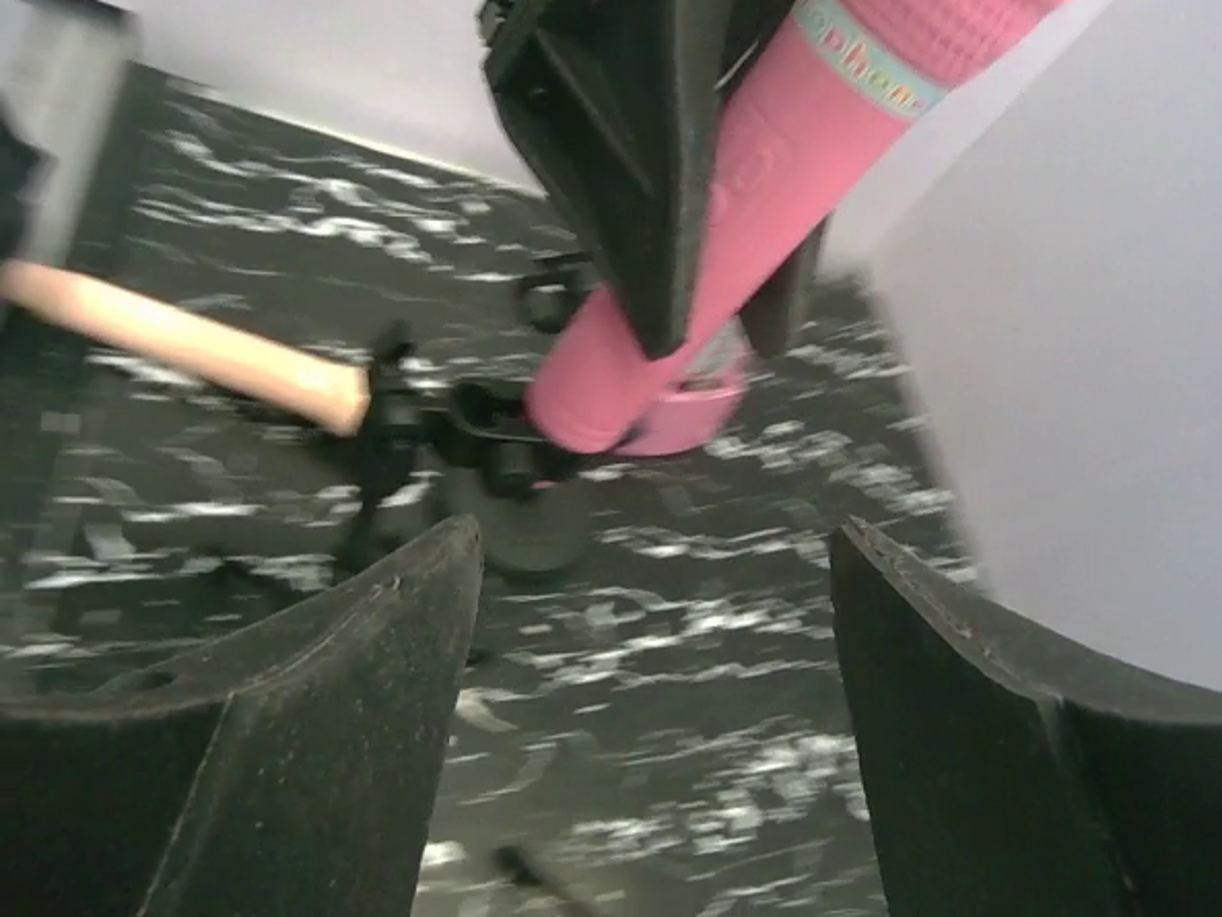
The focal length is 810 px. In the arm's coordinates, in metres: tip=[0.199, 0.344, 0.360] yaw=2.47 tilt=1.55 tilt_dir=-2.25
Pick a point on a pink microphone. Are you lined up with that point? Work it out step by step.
Pink microphone: at (903, 11)
Going straight down, the gripper lands at: (318, 867)
Error right in the picture ≈ 0.009 m
Error up in the picture ≈ 0.070 m
Picture right, in the arm's axes = (cos(yaw), sin(yaw)) = (cos(2.47), sin(2.47)) = (-0.783, 0.622)
Picture up, in the arm's axes = (-sin(yaw), cos(yaw)) = (-0.622, -0.783)
Move = error right × picture right + error up × picture up = 0.009 × (-0.783, 0.622) + 0.070 × (-0.622, -0.783) = (-0.051, -0.049) m
New position = tip + move = (0.199, 0.344) + (-0.051, -0.049) = (0.148, 0.295) m
Distance to move = √((-0.051)² + (-0.049)²) = 0.071 m
Lined up (within 0.02 m)? 0.071 ≥ 0.02, so no
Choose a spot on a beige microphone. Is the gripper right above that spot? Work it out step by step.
Beige microphone: at (318, 390)
Going straight down, the gripper lands at: (318, 867)
Error right in the picture ≈ -0.070 m
Error up in the picture ≈ 0.244 m
Picture right, in the arm's axes = (cos(yaw), sin(yaw)) = (cos(2.47), sin(2.47)) = (-0.783, 0.622)
Picture up, in the arm's axes = (-sin(yaw), cos(yaw)) = (-0.622, -0.783)
Move = error right × picture right + error up × picture up = -0.070 × (-0.783, 0.622) + 0.244 × (-0.622, -0.783) = (-0.097, -0.235) m
New position = tip + move = (0.199, 0.344) + (-0.097, -0.235) = (0.102, 0.109) m
Distance to move = √((-0.097)² + (-0.235)²) = 0.254 m
Lined up (within 0.02 m)? 0.254 ≥ 0.02, so no
